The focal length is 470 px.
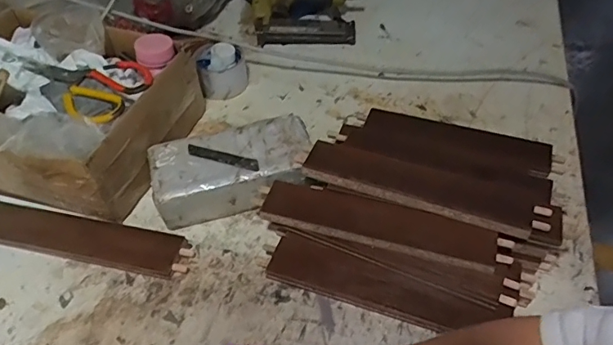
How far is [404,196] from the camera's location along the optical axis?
52.2 cm

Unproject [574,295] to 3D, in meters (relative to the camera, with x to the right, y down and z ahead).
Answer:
(0.300, 0.138, 0.528)

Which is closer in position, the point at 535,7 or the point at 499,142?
the point at 499,142

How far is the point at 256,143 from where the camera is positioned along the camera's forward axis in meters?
0.61

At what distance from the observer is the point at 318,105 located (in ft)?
2.50

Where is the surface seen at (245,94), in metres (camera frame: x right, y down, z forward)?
(-0.101, -0.130, 0.786)

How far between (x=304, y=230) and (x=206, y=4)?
21.54 inches

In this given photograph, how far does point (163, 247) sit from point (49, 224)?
15.0 cm

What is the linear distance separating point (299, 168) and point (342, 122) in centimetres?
17.6

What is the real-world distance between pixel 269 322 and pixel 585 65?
1764mm

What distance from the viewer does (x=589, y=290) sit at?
1.724 feet

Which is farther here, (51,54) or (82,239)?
(51,54)

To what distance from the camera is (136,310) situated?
0.51 meters

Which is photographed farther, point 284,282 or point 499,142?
point 499,142

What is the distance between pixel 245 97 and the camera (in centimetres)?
78.1

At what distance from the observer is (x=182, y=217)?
1.904 feet

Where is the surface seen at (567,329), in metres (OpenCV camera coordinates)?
(0.171, 0.103, 0.309)

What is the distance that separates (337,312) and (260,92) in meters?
0.42

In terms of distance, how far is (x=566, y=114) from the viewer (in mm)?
688

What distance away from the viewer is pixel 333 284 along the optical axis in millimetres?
509

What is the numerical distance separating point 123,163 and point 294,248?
9.09 inches

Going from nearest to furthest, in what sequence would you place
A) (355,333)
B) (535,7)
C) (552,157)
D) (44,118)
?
(355,333) < (44,118) < (552,157) < (535,7)

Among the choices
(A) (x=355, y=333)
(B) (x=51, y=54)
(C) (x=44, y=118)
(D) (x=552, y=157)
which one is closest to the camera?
(A) (x=355, y=333)
